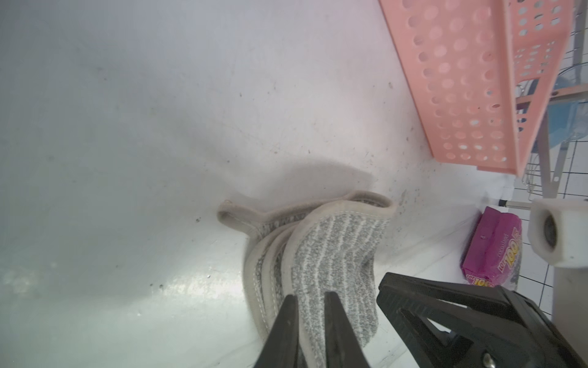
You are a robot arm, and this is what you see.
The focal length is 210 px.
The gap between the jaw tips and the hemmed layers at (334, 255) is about 0.064 m.
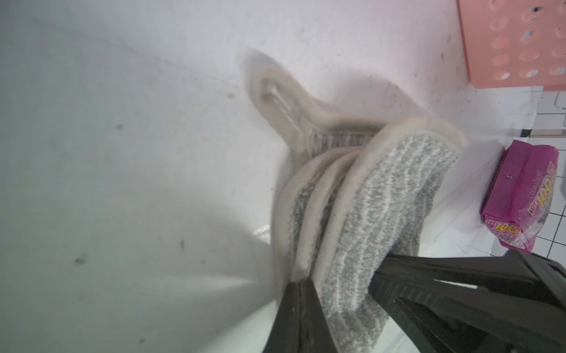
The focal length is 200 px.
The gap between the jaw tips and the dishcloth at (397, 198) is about 0.070 m.
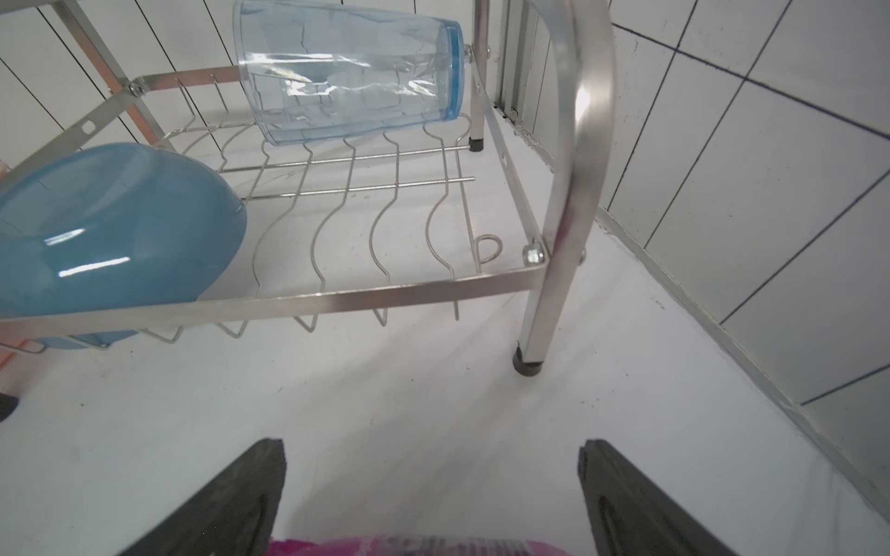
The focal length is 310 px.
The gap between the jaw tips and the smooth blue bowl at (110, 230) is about 0.165 m.
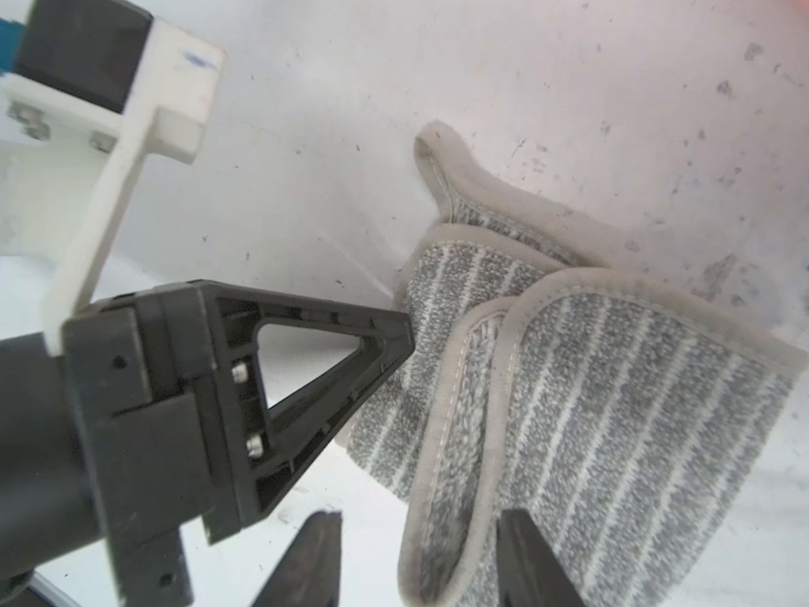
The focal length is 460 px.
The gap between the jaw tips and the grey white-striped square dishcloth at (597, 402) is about 0.085 m.
